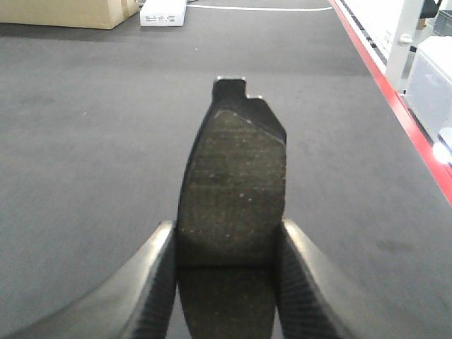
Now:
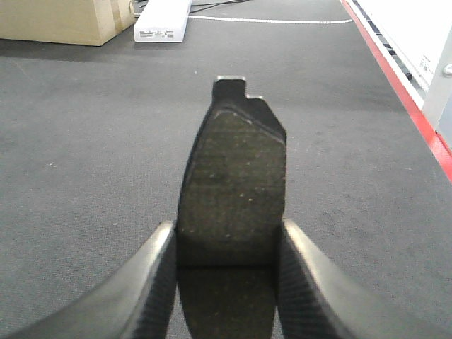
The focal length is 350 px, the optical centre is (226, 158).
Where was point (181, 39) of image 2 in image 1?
[181, 24]
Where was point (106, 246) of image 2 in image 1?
[136, 160]
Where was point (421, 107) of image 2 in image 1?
[384, 72]
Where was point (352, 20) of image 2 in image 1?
[332, 7]
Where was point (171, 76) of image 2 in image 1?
[175, 52]
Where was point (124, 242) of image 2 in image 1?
[149, 158]
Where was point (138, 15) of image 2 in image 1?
[141, 4]
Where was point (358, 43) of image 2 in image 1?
[337, 26]
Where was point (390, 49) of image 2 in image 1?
[361, 28]
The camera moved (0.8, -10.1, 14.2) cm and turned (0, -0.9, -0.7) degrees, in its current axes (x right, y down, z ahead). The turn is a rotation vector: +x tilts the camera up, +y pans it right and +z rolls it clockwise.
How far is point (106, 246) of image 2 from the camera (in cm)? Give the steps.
Same point in image 1: (136, 160)
Lens distortion: small
Corrected for the turn = (136, 160) rotated by (0, 0.9, 0.7) degrees = (142, 159)
Disparity in y = 159 − 246 = -87 px
Pixels from centre = 159 − 158 = 1 px
Depth = (focal length × move down − pixels from centre × move ahead) ÷ disparity = (350 × (-10.1) − 1 × 14.2) ÷ (-87) = (-3535 − 14.2) ÷ (-87) = -3549.2 ÷ (-87) = 40.8 cm
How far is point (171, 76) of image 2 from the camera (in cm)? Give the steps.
Same point in image 1: (175, 52)
Lens distortion: small
Corrected for the turn = (175, 52) rotated by (0, 0.9, 0.7) degrees = (182, 52)
Disparity in y = 52 − 76 = -24 px
Pixels from centre = 52 − 158 = -106 px
Depth = (focal length × move down − pixels from centre × move ahead) ÷ disparity = (350 × (-10.1) − (-106) × 14.2) ÷ (-24) = (-3535 − (-1505.2)) ÷ (-24) = -2029.8 ÷ (-24) = 84.6 cm
